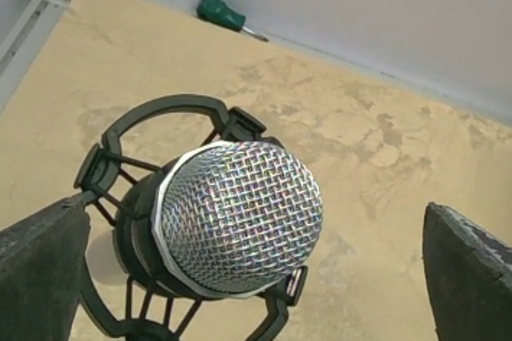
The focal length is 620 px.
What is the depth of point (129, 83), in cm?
65.9
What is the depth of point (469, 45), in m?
0.77
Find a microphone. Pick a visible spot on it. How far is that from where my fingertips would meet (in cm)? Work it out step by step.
Where the fingertips would meet: at (255, 216), depth ≈ 14.8 cm
Microphone: at (218, 220), depth ≈ 18.3 cm
Forward = object depth - fingertip depth = 18.3 - 14.8 = 3.5 cm
Right of the fingertips ≈ -1.3 cm
Down from the fingertips ≈ 0.7 cm
Total distance = √(forward² + right² + down²) = √(3.5² + (-1.3)² + 0.7²) = 3.8 cm
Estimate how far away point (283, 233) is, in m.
0.19
